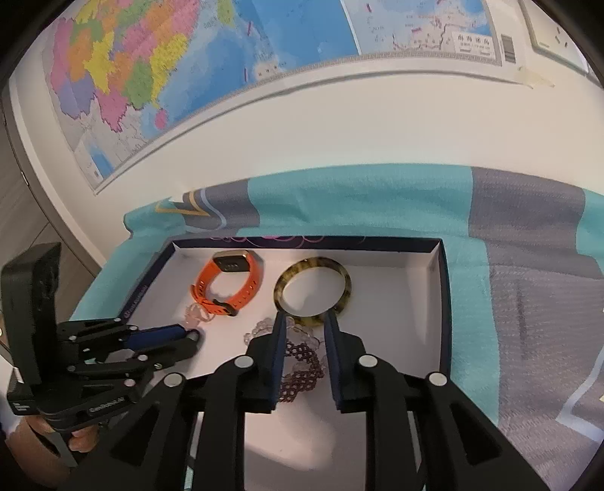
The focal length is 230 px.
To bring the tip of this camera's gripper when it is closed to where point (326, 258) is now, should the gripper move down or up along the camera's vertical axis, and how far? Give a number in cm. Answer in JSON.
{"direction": "up", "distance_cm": 3.9}

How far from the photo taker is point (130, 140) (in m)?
0.29

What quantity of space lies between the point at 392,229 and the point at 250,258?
0.481 ft

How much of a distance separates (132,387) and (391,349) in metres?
0.17

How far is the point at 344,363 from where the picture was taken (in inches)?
3.15

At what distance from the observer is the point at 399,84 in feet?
0.48

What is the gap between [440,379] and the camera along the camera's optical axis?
2.53 inches

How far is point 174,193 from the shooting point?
0.36 m

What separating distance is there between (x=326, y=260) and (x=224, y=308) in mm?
94

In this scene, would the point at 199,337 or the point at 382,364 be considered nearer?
the point at 382,364

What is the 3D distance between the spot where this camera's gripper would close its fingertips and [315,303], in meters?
0.05

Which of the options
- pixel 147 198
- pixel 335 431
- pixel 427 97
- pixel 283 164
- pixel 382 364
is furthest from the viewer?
pixel 147 198

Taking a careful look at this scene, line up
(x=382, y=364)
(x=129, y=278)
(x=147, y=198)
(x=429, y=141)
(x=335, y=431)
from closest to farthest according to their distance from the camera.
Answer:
(x=382, y=364) → (x=335, y=431) → (x=429, y=141) → (x=129, y=278) → (x=147, y=198)

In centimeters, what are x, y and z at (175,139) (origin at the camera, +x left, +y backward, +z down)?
(18.8, -26.8, -17.9)

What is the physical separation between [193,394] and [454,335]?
0.489 feet

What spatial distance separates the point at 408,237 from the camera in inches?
5.97

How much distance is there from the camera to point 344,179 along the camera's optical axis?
22.5 cm

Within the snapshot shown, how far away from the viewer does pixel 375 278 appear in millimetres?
172

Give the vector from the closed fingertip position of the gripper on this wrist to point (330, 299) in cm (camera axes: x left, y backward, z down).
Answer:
(-2.0, -4.3, -0.7)

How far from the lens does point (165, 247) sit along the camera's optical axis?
25.8 cm

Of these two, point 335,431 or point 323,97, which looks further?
point 323,97

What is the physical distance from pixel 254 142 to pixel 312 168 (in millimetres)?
77

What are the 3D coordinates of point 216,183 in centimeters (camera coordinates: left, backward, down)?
(12.9, -31.1, -11.5)

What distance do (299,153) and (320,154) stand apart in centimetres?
2.5

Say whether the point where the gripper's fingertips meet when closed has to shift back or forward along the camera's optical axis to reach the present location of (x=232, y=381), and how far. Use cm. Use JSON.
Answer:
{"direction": "back", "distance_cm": 6.3}

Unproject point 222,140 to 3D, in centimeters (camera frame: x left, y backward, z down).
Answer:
(10.3, -25.3, -15.3)

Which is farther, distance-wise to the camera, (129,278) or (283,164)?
(129,278)
